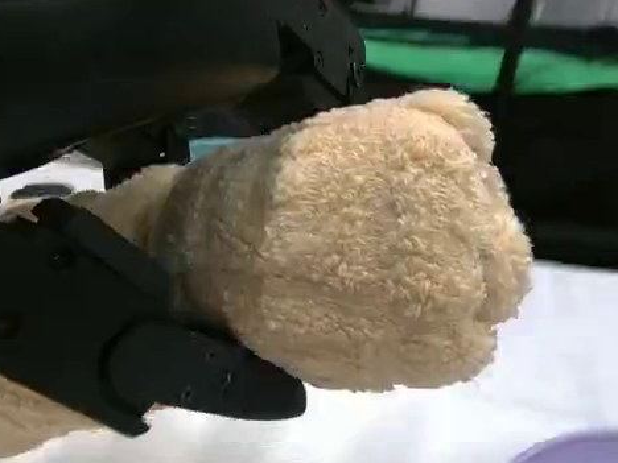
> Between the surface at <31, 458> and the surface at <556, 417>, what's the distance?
approx. 25.0 centimetres
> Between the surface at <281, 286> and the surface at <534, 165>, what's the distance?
approx. 74.1 centimetres
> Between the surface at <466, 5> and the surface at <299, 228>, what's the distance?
approx. 151.2 centimetres
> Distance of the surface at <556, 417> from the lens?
approx. 26.5 centimetres
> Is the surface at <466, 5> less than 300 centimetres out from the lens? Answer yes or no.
yes
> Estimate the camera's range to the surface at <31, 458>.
approx. 23.0 centimetres
